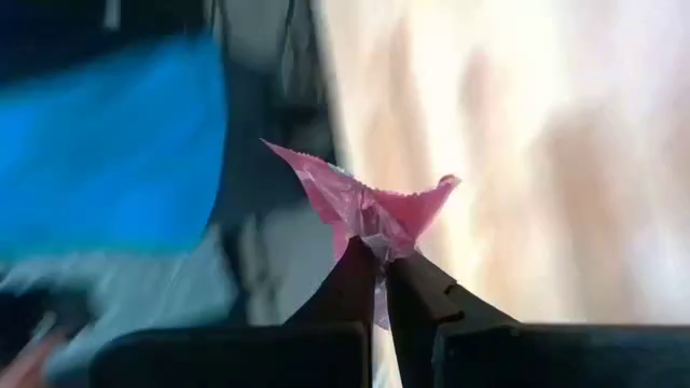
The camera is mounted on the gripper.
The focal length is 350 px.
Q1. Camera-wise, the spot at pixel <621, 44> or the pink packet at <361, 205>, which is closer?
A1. The pink packet at <361, 205>.

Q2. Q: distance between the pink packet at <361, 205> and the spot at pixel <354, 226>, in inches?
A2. 0.3in.

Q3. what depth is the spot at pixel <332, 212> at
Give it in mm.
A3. 117mm.

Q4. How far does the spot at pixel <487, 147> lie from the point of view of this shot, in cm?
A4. 26.4cm.

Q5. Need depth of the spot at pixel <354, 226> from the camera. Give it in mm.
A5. 106mm.

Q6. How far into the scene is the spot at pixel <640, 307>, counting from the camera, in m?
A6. 0.211m.

